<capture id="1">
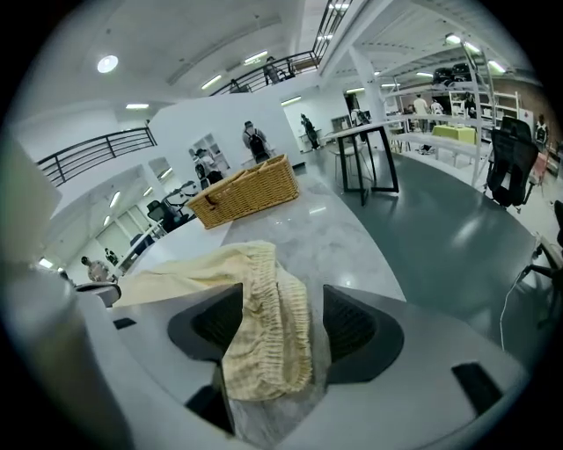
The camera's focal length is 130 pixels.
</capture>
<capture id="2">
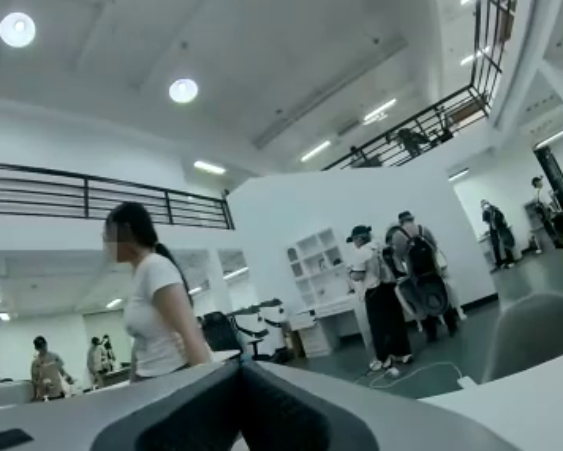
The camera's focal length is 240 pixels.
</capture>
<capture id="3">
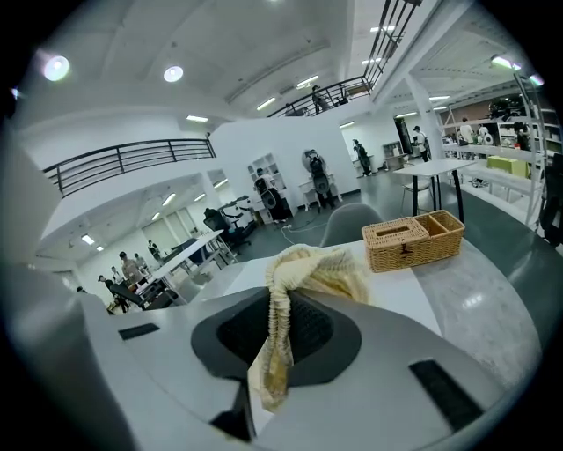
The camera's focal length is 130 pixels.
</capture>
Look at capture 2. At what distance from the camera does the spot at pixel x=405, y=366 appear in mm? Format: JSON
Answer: {"value_mm": 2069}
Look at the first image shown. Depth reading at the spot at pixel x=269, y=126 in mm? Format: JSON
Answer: {"value_mm": 2988}
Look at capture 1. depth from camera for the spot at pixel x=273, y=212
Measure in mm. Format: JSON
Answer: {"value_mm": 294}
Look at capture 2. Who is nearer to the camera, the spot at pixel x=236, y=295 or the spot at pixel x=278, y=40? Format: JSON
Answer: {"value": "spot at pixel x=278, y=40"}
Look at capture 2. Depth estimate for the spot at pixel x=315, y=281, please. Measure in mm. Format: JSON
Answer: {"value_mm": 3981}
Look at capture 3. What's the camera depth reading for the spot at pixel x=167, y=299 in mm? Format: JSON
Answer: {"value_mm": 1170}
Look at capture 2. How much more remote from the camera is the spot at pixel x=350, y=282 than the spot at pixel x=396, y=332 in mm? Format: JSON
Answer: {"value_mm": 1409}
